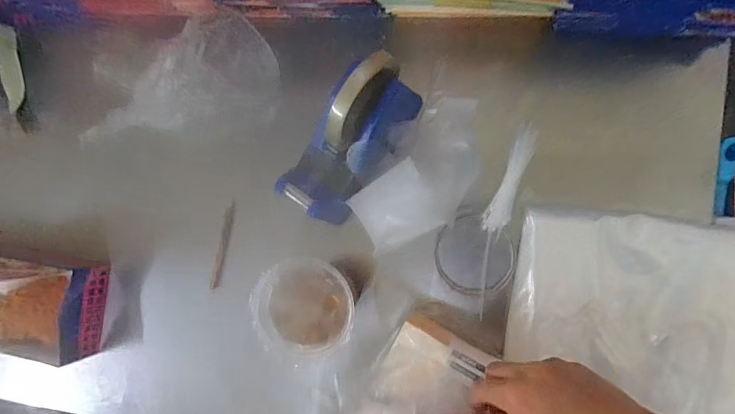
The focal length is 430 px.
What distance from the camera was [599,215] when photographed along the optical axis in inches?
15.33

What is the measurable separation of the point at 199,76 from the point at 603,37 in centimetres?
39.3

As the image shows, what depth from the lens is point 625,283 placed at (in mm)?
383

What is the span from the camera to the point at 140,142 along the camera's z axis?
0.511 meters

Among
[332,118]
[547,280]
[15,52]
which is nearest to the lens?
[332,118]

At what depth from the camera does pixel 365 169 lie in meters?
0.413

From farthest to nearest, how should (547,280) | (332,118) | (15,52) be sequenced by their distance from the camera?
(15,52), (547,280), (332,118)

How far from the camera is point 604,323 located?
0.388 metres

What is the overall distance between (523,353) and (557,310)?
54 mm

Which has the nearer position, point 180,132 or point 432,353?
point 432,353

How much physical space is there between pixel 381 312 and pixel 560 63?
32.1 cm

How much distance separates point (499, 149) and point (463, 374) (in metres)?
0.218

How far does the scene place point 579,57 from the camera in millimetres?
429

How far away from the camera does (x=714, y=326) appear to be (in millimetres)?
363

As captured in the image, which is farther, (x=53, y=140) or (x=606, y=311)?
(x=53, y=140)

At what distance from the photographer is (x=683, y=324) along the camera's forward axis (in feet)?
1.214

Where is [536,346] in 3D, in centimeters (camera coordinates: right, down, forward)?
(16.2, 13.4, 40.2)

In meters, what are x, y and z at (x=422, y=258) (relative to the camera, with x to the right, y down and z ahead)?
(0.059, 0.055, 0.451)

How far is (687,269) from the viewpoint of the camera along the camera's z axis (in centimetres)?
36.9

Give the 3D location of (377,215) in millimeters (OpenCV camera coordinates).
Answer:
(10, 9, 445)

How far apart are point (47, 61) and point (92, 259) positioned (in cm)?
25.2

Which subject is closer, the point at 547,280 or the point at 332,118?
the point at 332,118

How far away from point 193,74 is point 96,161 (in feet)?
0.680
